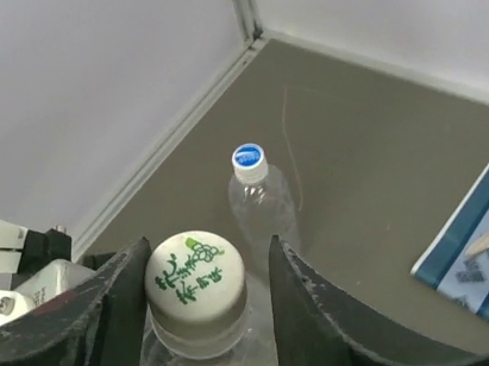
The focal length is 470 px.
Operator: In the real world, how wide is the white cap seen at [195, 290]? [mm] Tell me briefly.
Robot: Best guess: 27 mm.
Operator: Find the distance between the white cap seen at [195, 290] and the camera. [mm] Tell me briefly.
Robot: Close to 126 mm.
